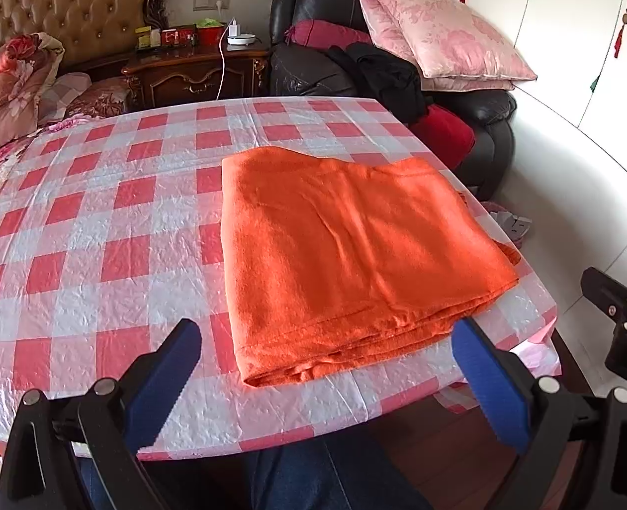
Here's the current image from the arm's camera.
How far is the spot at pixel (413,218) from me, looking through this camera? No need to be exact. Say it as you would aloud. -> thirty-two centimetres
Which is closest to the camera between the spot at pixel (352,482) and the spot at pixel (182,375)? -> the spot at pixel (182,375)
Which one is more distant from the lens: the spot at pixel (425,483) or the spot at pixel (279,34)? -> the spot at pixel (279,34)
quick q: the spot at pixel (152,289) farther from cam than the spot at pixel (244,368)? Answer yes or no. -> yes
